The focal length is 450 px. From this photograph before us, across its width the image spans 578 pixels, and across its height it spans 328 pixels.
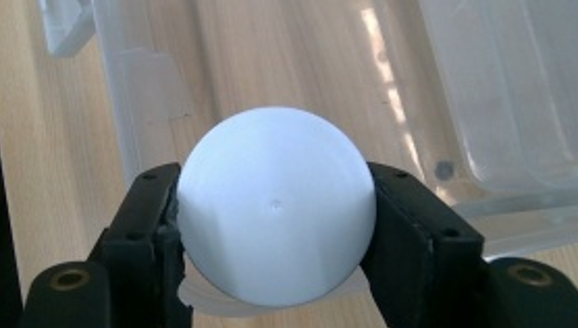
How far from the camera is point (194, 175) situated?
0.293 feet

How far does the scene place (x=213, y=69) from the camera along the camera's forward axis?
262 mm

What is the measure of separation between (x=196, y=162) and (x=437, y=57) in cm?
22.4

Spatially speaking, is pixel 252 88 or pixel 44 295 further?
pixel 252 88

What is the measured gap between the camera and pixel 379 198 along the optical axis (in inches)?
3.59

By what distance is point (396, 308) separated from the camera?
3.30 inches

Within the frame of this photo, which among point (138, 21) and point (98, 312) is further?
point (138, 21)

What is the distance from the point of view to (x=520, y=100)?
28.1 centimetres

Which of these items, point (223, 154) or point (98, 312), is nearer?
point (98, 312)

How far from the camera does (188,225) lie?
0.288ft

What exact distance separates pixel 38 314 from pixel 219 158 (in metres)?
0.044

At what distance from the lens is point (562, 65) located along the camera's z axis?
0.287 m

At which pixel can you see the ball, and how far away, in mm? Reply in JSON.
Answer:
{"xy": [275, 208], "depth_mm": 88}

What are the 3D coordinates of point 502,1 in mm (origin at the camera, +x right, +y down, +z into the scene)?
(126, -98, 287)

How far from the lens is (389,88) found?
27.2 centimetres

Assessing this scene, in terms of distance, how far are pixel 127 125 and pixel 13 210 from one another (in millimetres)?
133

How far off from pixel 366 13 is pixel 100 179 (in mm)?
185

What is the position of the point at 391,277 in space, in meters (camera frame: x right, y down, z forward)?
(0.018, 0.021, 0.085)
